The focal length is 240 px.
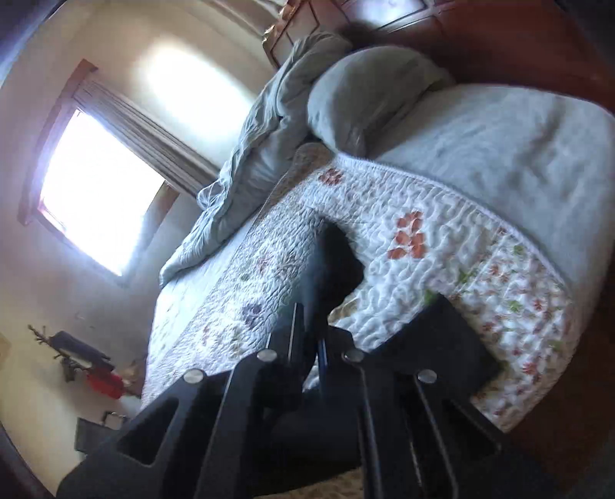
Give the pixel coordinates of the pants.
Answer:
(331, 265)

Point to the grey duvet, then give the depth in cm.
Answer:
(261, 154), 71.9 cm

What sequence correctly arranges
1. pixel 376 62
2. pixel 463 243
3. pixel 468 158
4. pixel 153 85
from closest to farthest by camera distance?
pixel 463 243 < pixel 468 158 < pixel 376 62 < pixel 153 85

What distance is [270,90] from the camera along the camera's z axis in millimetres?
802

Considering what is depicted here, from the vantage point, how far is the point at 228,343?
0.524m

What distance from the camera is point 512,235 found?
0.196 metres

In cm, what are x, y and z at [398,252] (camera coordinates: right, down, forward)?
(12.3, 0.1, 31.0)

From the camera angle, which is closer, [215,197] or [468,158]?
[468,158]

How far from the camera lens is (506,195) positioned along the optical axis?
21.9cm

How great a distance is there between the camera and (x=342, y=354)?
0.085 meters

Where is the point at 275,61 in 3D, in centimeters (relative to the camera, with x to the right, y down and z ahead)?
(-23.0, -131.2, 122.4)

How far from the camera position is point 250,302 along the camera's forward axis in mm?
550

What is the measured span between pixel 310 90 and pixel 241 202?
496 millimetres

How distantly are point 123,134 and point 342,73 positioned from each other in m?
1.989

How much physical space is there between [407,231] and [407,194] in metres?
0.075

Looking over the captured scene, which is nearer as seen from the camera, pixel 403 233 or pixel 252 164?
pixel 403 233

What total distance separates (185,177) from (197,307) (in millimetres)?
1331

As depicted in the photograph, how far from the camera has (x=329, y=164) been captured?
61.4cm

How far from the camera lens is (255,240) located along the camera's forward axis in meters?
0.735
